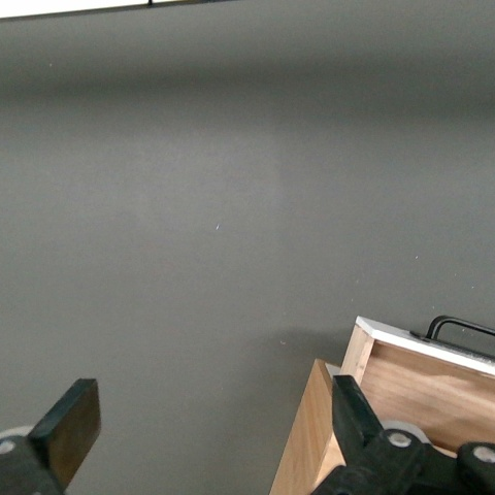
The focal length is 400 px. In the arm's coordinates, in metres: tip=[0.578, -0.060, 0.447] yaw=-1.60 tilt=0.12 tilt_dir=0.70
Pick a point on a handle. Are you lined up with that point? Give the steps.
Handle: pixel (435, 327)
Spot straight below the gripper: (260, 291)
Error right in the picture ≈ 0.204 m
Error up in the picture ≈ -0.028 m
Picture right, in the arm's axes = (cos(yaw), sin(yaw)) = (cos(-1.60), sin(-1.60)) = (-0.029, -1.000)
Picture up, in the arm's axes = (-sin(yaw), cos(yaw)) = (1.000, -0.029)
Move = error right × picture right + error up × picture up = 0.204 × (-0.029, -1.000) + (-0.028) × (1.000, -0.029) = (-0.034, -0.203) m
New position = tip + move = (0.578, -0.060) + (-0.034, -0.203) = (0.544, -0.263) m
Length of the move = √((-0.034)² + (-0.203)²) = 0.206 m
Lined up (within 0.02 m)? 0.206 ≥ 0.02, so no
